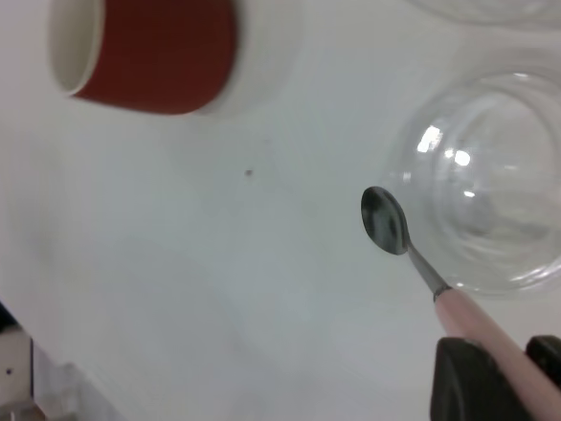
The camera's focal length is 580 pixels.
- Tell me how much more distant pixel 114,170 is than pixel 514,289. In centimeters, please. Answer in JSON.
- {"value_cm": 26}
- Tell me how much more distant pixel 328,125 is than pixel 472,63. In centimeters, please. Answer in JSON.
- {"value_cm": 6}
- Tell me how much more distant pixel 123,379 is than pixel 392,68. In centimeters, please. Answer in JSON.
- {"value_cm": 23}
